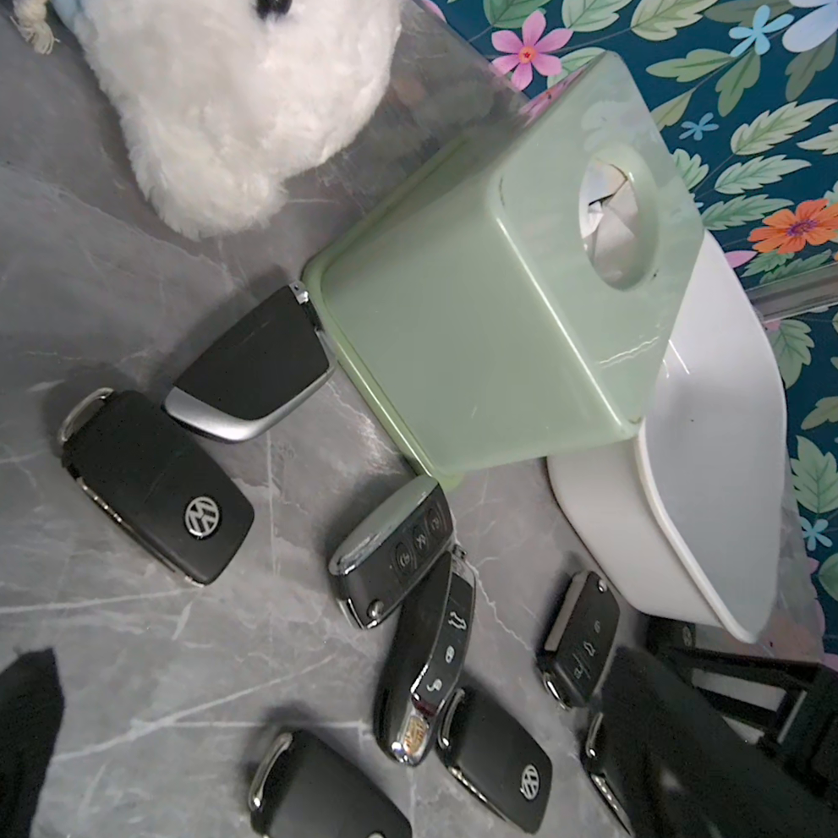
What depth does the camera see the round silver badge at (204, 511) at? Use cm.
About 18.7 centimeters
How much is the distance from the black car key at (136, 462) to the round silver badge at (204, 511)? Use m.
About 0.027 meters
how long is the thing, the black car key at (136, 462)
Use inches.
About 2.7 inches
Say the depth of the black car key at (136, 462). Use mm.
About 179 millimeters
